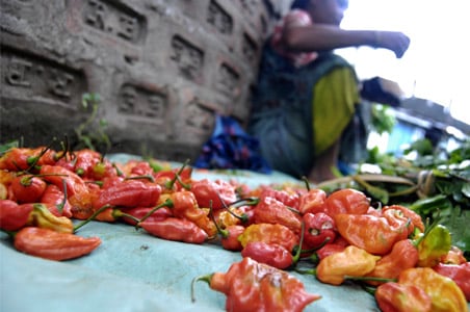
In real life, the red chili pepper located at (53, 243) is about 2 inches long.
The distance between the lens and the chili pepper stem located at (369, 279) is 13 inches.
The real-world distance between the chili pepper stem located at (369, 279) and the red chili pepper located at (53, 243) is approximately 9 inches.
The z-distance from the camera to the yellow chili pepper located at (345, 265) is 13 inches.
